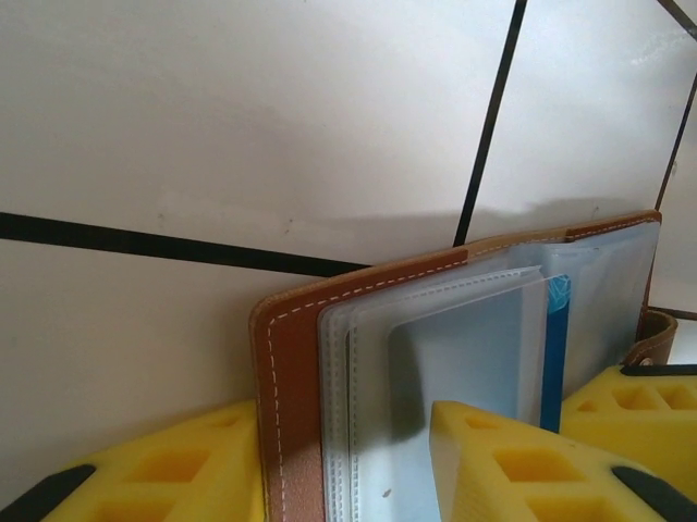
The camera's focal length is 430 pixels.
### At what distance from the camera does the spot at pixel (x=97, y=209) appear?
approximately 6.8 cm

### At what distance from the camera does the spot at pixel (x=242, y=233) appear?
approximately 8.1 cm

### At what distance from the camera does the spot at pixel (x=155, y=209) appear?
approximately 7.2 cm

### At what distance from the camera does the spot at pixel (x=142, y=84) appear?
approximately 6.7 cm

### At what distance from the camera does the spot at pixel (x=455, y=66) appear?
approximately 9.8 cm

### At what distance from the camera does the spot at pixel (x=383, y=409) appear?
approximately 8.6 cm

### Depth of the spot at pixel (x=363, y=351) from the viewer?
approximately 8.0 cm

